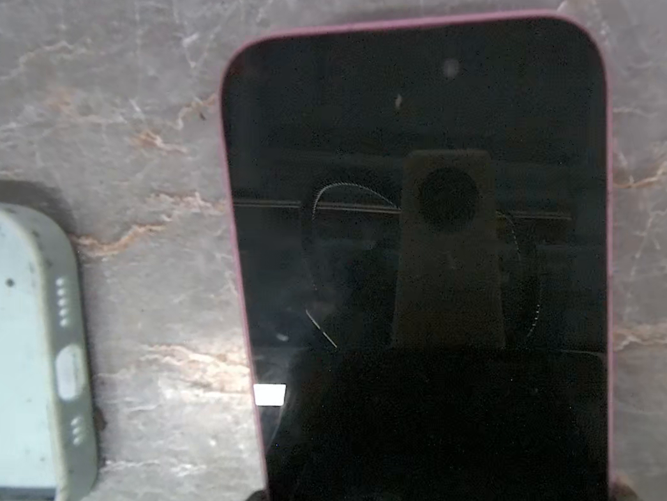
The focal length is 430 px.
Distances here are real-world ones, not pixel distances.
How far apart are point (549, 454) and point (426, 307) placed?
0.04 metres

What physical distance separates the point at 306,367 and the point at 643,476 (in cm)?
8.3

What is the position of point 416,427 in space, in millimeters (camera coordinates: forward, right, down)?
(83, 17, 33)

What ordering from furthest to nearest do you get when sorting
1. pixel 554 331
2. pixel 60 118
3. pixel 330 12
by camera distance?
1. pixel 60 118
2. pixel 330 12
3. pixel 554 331

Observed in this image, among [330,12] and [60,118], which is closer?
[330,12]

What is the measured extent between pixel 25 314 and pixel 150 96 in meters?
0.06

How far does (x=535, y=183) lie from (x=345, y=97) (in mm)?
38

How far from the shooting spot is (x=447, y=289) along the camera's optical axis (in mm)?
80

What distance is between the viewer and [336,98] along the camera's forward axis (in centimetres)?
8.4

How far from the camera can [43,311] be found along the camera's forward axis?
11.6cm

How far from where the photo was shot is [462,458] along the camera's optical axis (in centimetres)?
8.1

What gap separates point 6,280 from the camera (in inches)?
5.05

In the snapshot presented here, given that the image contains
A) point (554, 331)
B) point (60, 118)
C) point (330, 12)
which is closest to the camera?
point (554, 331)

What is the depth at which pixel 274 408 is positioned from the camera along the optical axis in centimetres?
9.2

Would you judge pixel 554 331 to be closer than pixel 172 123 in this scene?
Yes

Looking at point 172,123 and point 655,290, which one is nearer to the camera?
point 655,290

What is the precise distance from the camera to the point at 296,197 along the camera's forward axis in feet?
0.29

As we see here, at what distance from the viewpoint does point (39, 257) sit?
11.6 centimetres

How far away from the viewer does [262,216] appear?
0.09 meters

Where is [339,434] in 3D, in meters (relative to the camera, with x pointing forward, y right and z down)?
(0.088, 0.002, 0.035)

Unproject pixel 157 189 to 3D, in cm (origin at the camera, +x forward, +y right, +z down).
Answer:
(11.6, -3.9, -1.3)

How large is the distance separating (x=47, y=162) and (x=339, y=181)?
77mm

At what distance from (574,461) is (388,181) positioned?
6.3 cm
